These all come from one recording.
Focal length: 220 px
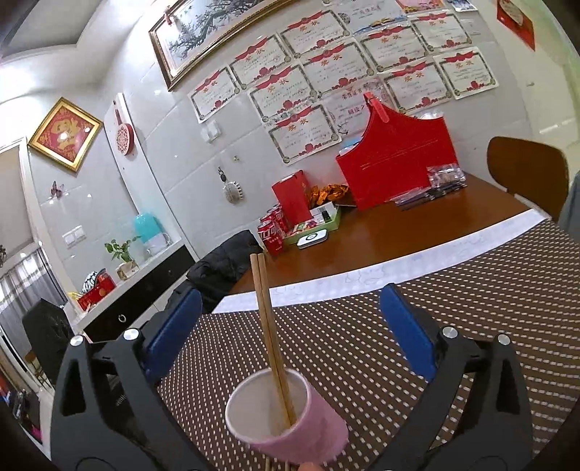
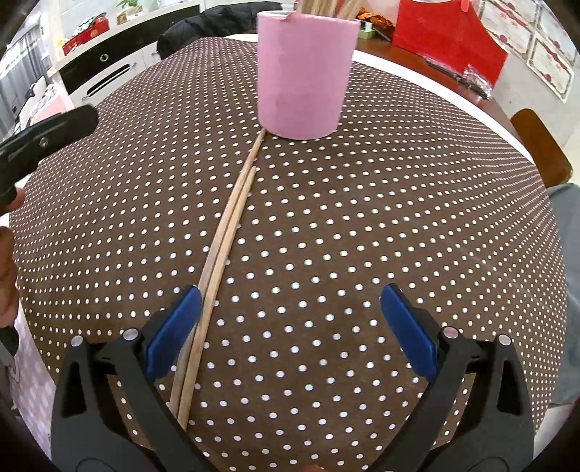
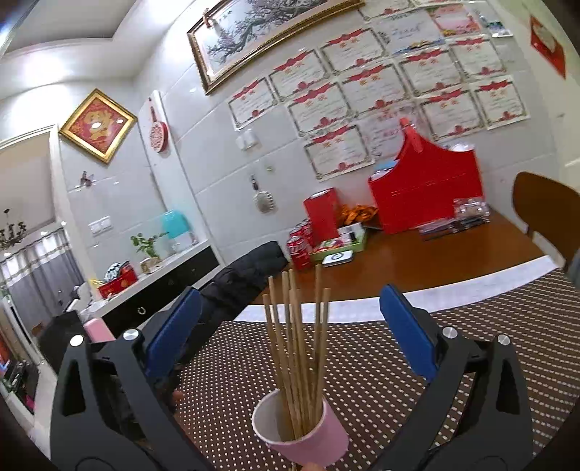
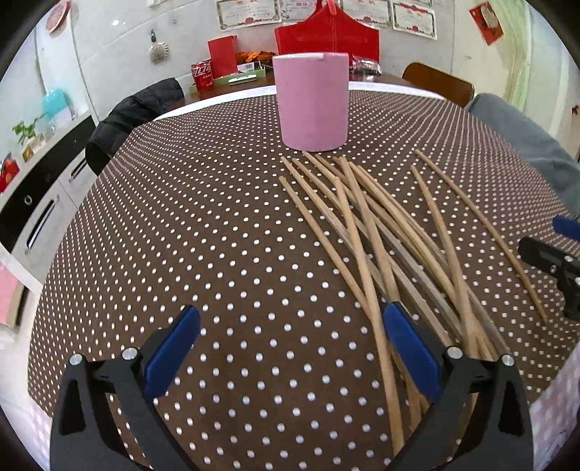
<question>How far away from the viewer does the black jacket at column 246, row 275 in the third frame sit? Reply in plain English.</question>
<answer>Around 78.9 centimetres.</answer>
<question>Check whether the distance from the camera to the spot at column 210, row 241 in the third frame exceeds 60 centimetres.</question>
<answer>Yes</answer>
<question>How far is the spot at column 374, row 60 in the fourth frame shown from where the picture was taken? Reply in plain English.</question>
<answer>Its depth is about 63.5 centimetres.</answer>
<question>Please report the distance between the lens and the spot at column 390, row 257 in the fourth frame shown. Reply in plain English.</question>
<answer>The depth is 13.5 centimetres.</answer>
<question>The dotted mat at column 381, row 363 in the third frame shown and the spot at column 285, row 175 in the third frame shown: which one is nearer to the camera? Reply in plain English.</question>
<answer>The dotted mat at column 381, row 363 in the third frame shown, I think.</answer>
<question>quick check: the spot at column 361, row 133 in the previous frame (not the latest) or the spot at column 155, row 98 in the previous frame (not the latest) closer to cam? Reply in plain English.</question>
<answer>The spot at column 361, row 133 in the previous frame (not the latest), I think.</answer>
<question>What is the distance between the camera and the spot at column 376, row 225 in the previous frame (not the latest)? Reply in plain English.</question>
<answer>About 81.6 centimetres.</answer>
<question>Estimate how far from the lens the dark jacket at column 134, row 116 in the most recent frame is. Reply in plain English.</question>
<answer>45.9 centimetres, roughly.</answer>
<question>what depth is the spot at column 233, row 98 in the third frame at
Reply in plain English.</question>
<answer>101.3 centimetres.</answer>
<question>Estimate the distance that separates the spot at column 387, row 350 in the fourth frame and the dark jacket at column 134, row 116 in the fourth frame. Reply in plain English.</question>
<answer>It comes to 76.6 centimetres.</answer>
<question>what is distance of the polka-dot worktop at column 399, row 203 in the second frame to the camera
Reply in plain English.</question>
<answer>Roughly 15.8 centimetres.</answer>
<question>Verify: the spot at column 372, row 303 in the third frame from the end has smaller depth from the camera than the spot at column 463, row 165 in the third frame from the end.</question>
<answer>Yes</answer>
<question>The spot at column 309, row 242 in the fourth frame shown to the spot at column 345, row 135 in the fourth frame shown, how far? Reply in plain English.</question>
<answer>Best guess: 14.9 centimetres.</answer>
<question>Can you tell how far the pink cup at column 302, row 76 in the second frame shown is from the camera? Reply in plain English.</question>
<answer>I'd say 13.6 centimetres.</answer>
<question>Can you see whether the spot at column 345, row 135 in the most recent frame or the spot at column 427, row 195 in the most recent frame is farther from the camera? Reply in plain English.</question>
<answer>Probably the spot at column 345, row 135 in the most recent frame.</answer>
